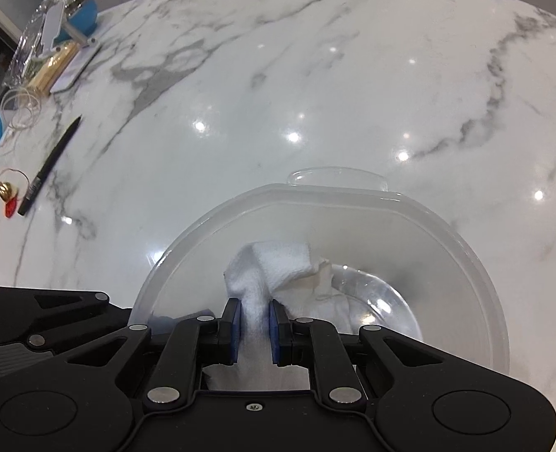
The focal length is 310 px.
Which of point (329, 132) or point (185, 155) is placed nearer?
point (329, 132)

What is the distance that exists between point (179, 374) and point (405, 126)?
21.2 centimetres

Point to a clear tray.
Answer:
(25,49)

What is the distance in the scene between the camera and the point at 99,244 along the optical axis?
23.0 centimetres

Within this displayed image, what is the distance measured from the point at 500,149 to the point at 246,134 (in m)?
0.20

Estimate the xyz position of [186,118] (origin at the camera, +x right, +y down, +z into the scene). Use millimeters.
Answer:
(-80, -96, 255)

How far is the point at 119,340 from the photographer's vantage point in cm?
7.6

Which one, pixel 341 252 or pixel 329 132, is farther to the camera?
pixel 329 132

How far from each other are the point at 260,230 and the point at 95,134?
0.24 m

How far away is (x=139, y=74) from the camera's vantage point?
306 mm

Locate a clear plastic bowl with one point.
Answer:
(424,236)

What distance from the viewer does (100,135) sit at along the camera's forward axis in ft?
0.93

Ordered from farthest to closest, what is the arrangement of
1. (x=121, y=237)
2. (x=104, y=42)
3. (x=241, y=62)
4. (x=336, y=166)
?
(x=104, y=42), (x=241, y=62), (x=121, y=237), (x=336, y=166)

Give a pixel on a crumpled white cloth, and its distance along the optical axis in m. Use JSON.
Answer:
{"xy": [282, 268], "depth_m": 0.134}

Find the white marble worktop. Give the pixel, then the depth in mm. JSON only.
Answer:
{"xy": [299, 78], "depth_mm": 243}

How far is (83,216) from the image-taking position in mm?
246

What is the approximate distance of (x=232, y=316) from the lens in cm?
10.5

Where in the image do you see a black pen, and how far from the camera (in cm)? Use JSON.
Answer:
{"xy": [50, 165], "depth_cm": 28.6}

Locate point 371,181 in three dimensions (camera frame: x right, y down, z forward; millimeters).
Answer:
(61, -29, 197)

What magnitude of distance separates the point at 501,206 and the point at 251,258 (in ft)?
0.55

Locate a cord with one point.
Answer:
[20,90]

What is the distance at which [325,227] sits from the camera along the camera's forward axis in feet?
0.59

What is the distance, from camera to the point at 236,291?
0.437 ft
